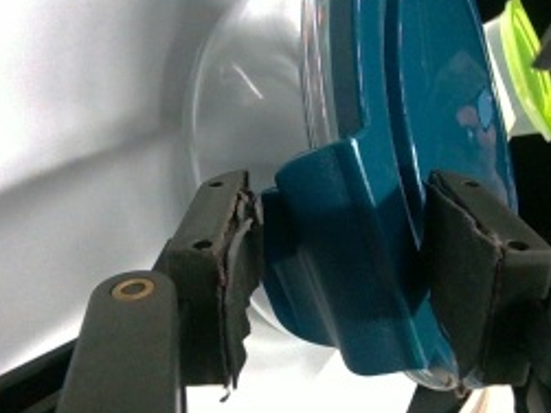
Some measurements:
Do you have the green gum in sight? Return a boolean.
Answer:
false
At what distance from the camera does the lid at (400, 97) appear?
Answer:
approximately 4 inches
